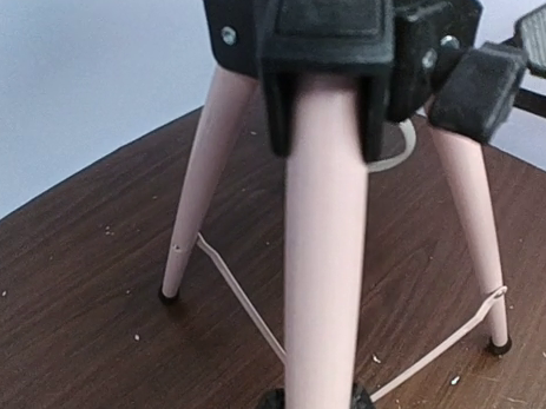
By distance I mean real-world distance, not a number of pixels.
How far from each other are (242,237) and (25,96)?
0.33m

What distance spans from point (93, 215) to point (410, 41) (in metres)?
0.46

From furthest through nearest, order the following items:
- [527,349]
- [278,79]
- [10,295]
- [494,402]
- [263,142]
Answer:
[263,142], [10,295], [527,349], [494,402], [278,79]

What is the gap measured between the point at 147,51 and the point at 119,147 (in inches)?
5.75

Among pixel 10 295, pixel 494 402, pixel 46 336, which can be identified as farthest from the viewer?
pixel 10 295

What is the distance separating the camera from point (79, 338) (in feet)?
1.06

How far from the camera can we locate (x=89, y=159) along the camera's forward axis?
526mm

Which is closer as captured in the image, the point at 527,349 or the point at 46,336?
the point at 527,349

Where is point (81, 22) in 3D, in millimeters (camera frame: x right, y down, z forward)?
(-247, -227, 430)

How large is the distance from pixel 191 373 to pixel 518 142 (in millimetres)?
536

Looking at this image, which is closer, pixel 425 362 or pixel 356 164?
pixel 356 164

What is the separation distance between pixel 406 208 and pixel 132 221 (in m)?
0.31

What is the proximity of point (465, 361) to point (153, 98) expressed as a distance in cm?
52.4

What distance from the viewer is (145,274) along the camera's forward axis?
1.244 feet

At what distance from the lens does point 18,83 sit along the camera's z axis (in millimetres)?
406

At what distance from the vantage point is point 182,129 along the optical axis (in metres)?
0.58

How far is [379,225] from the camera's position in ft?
1.35

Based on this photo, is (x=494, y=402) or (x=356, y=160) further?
(x=494, y=402)

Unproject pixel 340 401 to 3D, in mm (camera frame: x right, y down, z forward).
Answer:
(13, 39, 71)

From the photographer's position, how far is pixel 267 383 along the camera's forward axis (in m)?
0.29

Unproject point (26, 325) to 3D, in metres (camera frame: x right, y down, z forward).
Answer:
(-0.247, 0.119, 0.333)

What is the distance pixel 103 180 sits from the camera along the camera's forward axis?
1.629 feet

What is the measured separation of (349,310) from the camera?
0.07 meters
